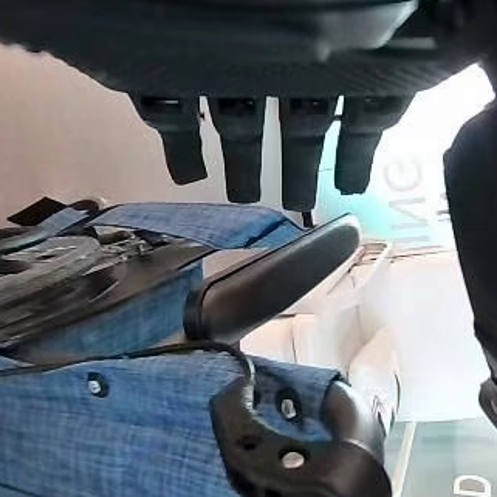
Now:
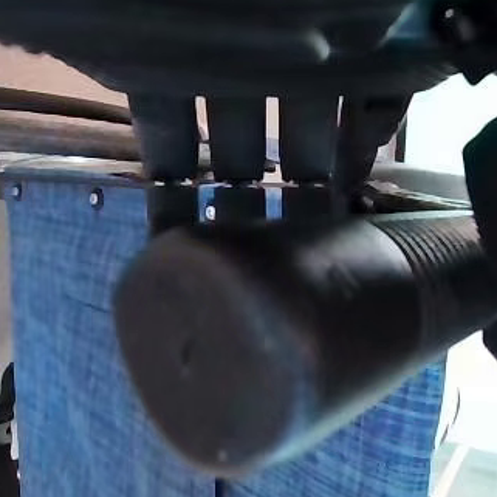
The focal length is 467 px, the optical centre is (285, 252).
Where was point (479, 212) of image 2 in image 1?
on the gripper
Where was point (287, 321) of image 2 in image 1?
moved
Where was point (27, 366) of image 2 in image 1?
out of view
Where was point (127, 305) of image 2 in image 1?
on the gripper
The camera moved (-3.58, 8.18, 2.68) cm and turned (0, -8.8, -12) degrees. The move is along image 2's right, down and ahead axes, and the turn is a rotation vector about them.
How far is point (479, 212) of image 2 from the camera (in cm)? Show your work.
In image 1: it moves with the camera, so can't triangulate
Estimated depth ≈ 6.8 cm
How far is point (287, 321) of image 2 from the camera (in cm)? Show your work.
In image 1: it moved, so can't triangulate
Estimated depth ≈ 5.2 cm
